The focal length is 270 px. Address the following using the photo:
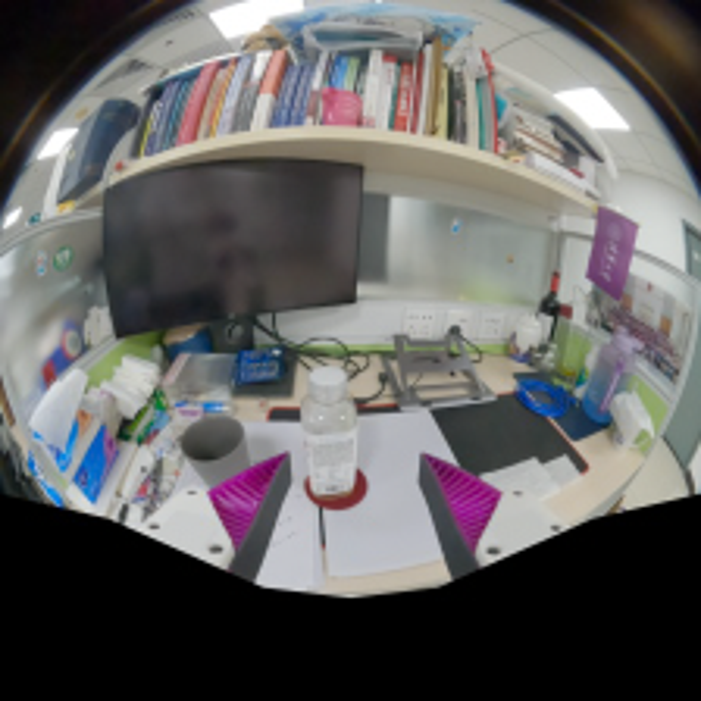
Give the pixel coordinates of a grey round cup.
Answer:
[214,445]

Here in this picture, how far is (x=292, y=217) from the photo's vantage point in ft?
1.596

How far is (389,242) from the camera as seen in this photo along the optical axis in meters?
0.634

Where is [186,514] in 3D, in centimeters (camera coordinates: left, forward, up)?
(6.1, 7.2, -6.1)

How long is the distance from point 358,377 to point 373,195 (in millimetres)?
436

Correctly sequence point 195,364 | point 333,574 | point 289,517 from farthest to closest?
point 195,364
point 289,517
point 333,574

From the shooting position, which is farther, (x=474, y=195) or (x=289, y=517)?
(x=474, y=195)

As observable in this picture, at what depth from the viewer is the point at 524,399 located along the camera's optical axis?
53.2 centimetres

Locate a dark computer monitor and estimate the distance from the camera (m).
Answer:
(230, 245), 0.459 m

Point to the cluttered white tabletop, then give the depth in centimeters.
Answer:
[377,539], 27.2 centimeters

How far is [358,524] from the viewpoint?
0.965ft

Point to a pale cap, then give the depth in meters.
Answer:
(327,383), 0.262 meters

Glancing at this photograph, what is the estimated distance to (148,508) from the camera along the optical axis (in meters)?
0.242

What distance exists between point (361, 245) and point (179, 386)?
0.514m

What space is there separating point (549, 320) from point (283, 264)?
73.9cm

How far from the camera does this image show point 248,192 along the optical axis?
427mm

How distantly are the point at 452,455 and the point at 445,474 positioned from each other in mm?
331

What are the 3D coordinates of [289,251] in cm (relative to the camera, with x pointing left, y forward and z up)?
(12.6, 51.6, 19.5)

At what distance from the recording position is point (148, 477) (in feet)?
0.953

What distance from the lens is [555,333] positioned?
648 mm

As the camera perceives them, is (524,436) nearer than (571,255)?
Yes
